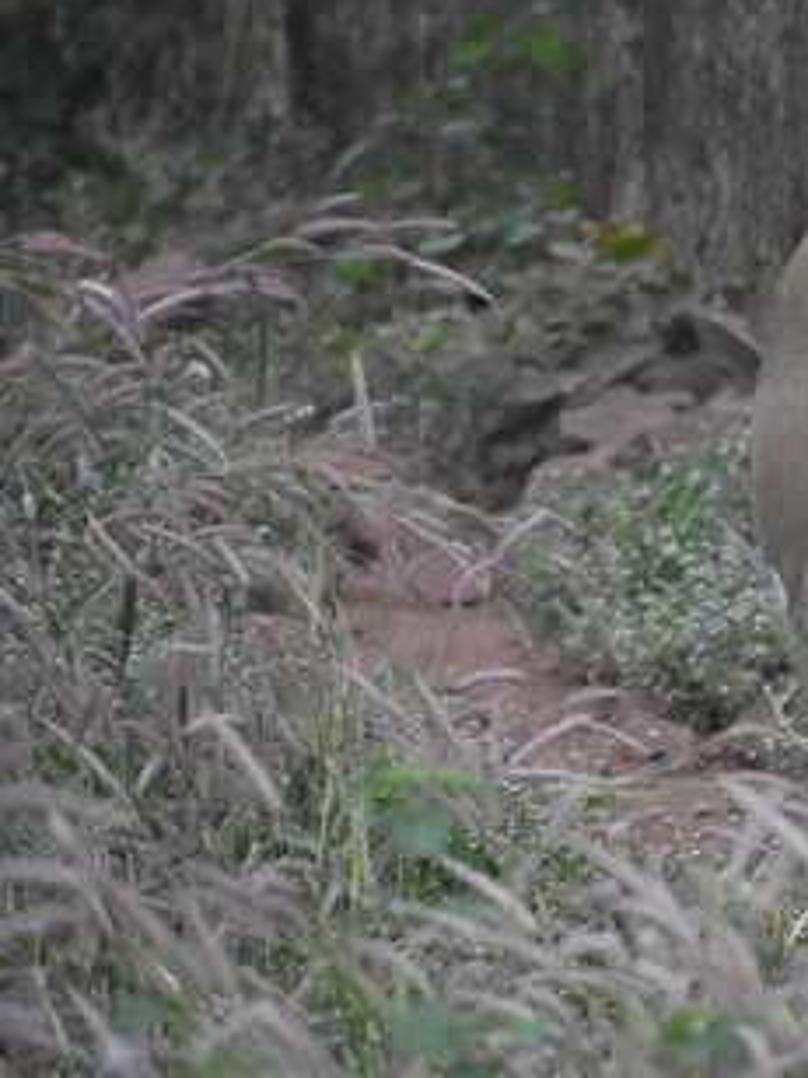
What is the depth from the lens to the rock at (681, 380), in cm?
1792.2
